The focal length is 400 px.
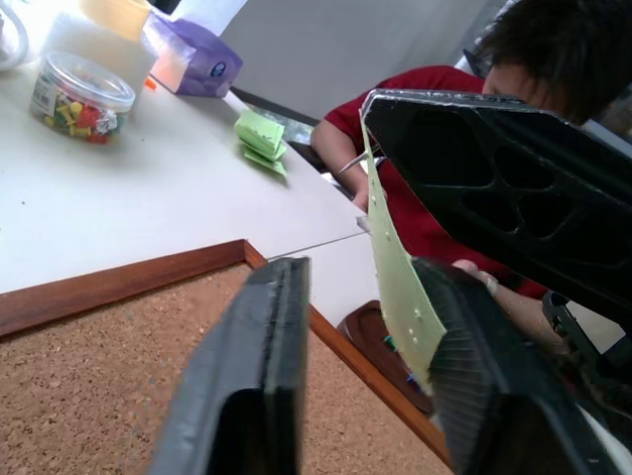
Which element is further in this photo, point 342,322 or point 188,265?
point 342,322

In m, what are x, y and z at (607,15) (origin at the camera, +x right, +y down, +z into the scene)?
(0.363, -0.277, 0.493)

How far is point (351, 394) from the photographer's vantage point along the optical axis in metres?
0.249

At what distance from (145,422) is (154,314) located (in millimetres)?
63

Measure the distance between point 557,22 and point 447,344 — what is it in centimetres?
60.7

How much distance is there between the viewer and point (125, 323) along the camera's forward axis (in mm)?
196

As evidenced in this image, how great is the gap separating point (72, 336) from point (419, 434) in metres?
0.211

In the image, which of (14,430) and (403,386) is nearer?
(14,430)

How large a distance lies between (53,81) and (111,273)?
179 mm

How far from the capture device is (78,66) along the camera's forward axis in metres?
0.312

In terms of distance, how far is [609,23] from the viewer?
494mm

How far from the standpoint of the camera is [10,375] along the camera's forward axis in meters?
0.150

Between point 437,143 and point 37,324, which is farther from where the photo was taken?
point 37,324

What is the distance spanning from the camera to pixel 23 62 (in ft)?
1.127

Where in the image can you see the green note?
(396, 270)

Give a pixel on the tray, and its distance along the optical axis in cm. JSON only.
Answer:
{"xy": [378, 342], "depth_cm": 32.2}

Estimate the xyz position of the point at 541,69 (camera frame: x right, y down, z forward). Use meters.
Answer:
(0.306, -0.229, 0.536)

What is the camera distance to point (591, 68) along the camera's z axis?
0.511 meters

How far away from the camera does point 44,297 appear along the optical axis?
0.180 metres
